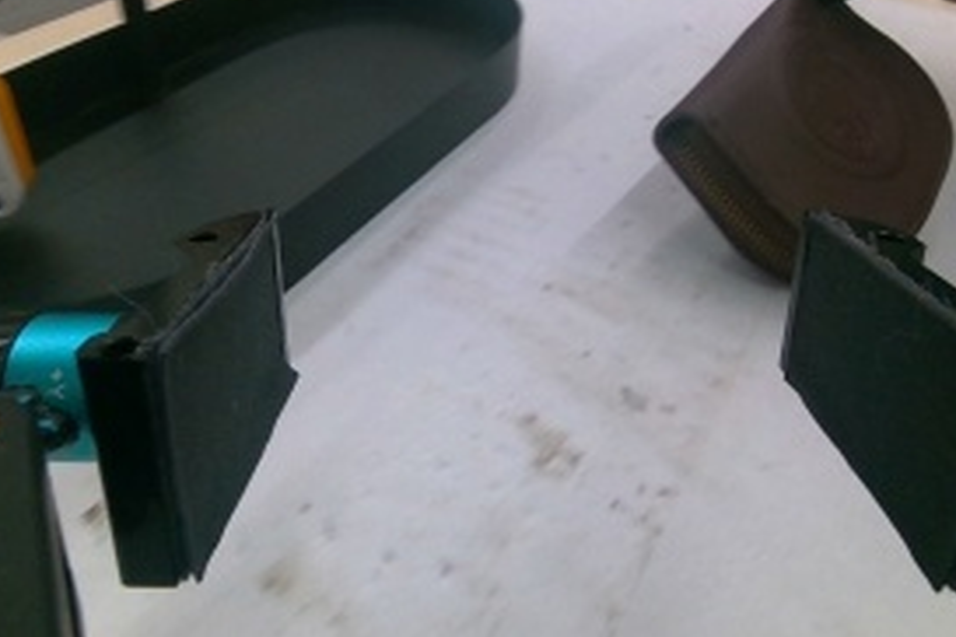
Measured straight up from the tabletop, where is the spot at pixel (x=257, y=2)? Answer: 1.6 centimetres
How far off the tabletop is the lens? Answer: 17.3 centimetres
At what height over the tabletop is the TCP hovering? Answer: 9.5 centimetres
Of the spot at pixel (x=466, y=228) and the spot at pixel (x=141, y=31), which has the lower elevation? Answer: the spot at pixel (x=466, y=228)
